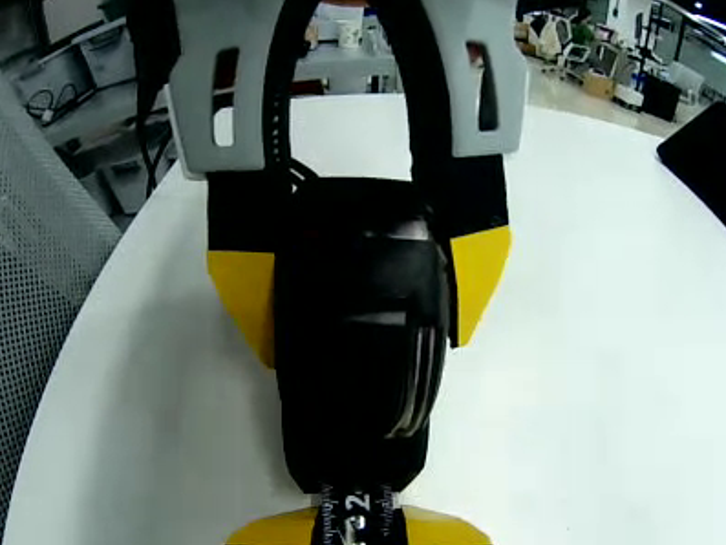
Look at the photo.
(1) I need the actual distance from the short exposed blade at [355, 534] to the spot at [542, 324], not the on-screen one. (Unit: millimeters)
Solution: roughly 132 millimeters
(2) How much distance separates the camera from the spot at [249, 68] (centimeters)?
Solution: Somewhere near 8.7 centimeters.
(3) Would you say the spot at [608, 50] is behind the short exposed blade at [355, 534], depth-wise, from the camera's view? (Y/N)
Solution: Y.
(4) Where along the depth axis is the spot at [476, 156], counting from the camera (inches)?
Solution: The spot at [476, 156] sits about 4.0 inches away.
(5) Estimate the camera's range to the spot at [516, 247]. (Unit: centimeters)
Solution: Maybe 22.0 centimeters.
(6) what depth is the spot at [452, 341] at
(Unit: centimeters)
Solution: I'd estimate 12.9 centimeters.
